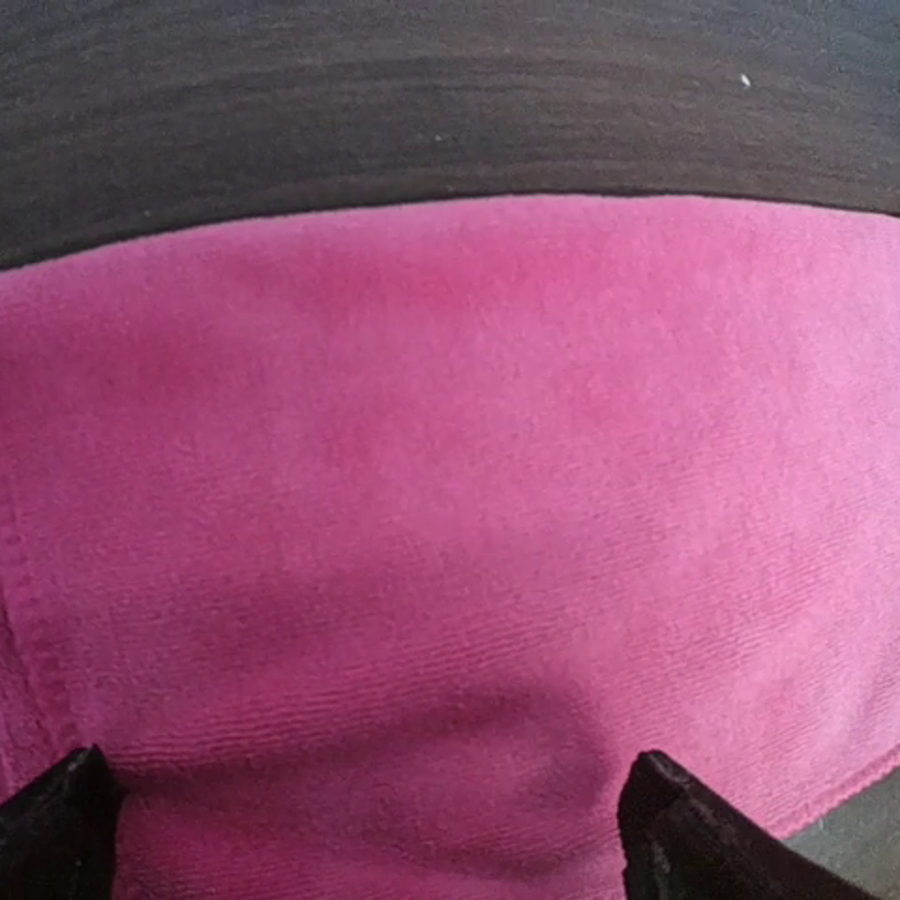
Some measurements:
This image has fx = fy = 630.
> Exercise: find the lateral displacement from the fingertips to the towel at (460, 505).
Right 1.5 centimetres.
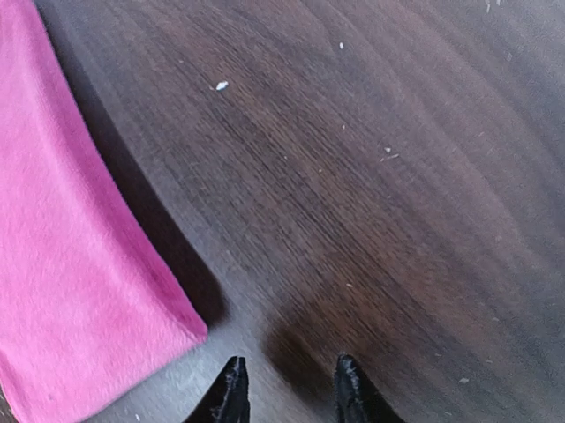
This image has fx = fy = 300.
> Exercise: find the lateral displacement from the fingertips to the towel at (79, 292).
Left 8.8 centimetres.
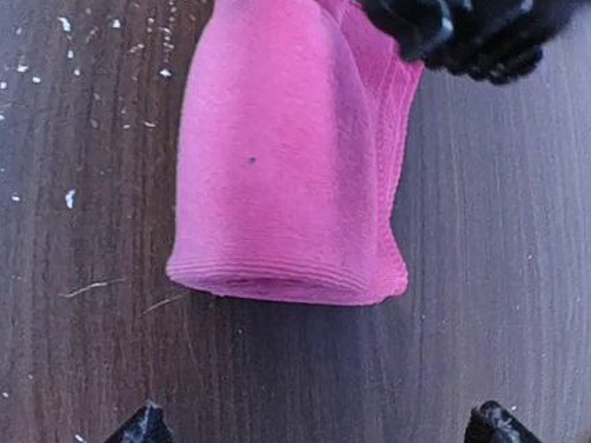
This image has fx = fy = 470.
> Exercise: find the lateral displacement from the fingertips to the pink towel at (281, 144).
Left 1.1 centimetres.
